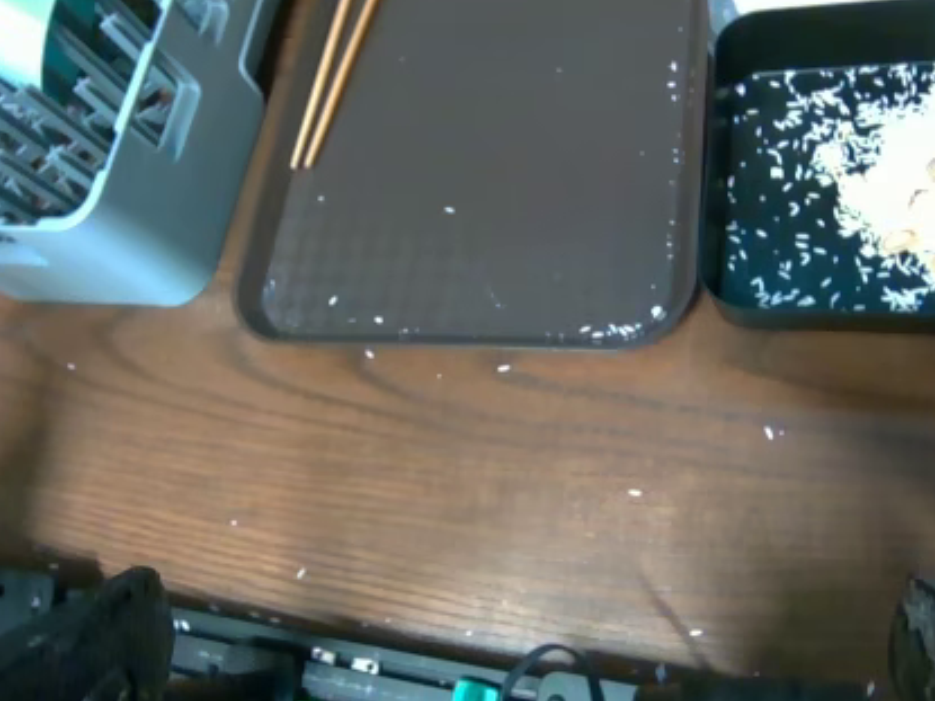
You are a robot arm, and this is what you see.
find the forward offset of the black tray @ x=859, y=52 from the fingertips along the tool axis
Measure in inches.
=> 15.1 in ahead.
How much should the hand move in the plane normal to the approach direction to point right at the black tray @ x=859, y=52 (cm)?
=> You'd move 19.1 cm right and 6.3 cm up.
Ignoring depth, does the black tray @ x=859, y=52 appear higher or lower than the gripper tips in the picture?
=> The black tray @ x=859, y=52 is higher in the picture.
